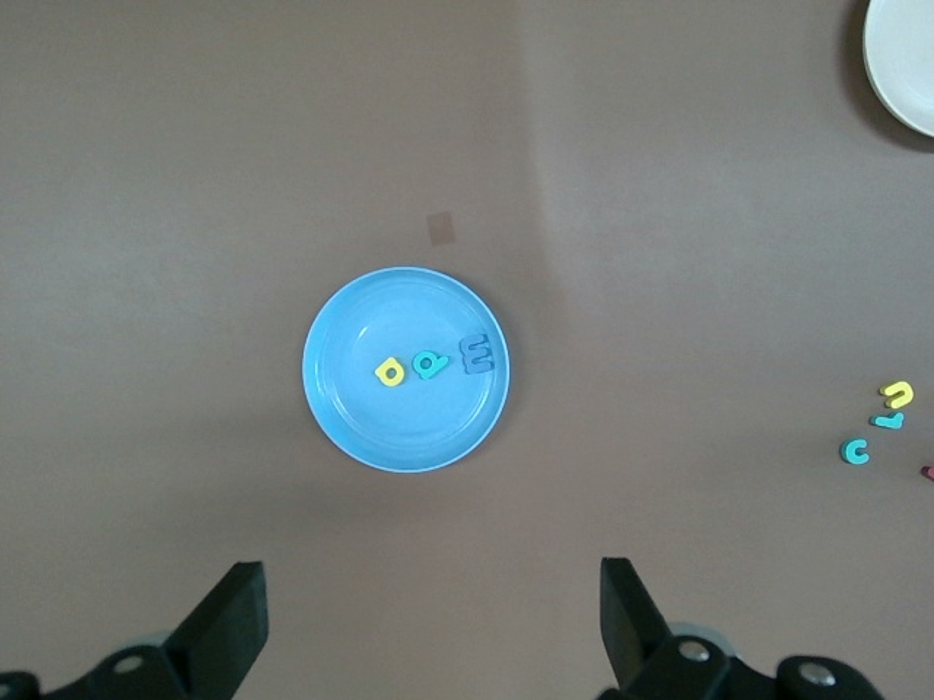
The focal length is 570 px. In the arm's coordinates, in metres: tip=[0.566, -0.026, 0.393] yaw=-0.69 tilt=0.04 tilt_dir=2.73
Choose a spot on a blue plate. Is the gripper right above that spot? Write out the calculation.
Blue plate: pixel (406, 409)
Where the gripper would land: (477, 380)
Offset right in the image ≈ -0.070 m
Offset up in the image ≈ -0.029 m
Image right, in the arm's axes = (cos(yaw), sin(yaw)) = (cos(-0.69), sin(-0.69)) = (0.771, -0.637)
Image up, in the arm's axes = (-sin(yaw), cos(yaw)) = (0.637, 0.771)
Move = offset right × image right + offset up × image up = -0.070 × (0.771, -0.637) + (-0.029) × (0.637, 0.771) = (-0.072, 0.022) m
Goal = tip + move = (0.566, -0.026) + (-0.072, 0.022) = (0.494, -0.004) m
Distance to move = √((-0.072)² + 0.022²) = 0.075 m
Lined up (within 0.02 m)? 0.075 ≥ 0.02, so no
